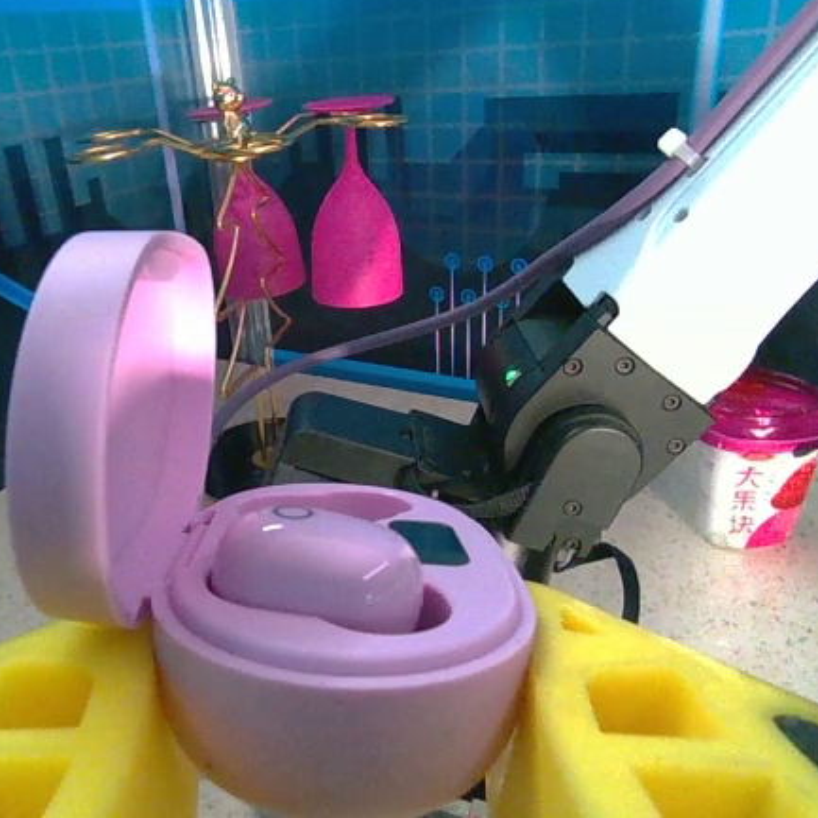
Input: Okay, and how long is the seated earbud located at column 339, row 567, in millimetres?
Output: 20 millimetres
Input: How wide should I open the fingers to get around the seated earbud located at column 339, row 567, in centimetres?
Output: 1.0 centimetres
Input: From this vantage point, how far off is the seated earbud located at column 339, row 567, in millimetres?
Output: 67 millimetres
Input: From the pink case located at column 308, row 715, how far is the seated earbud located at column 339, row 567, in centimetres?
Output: 1.3 centimetres
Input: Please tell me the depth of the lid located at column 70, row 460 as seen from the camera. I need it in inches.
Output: 2.2 inches
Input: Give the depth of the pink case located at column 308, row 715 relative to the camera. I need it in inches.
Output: 2.3 inches
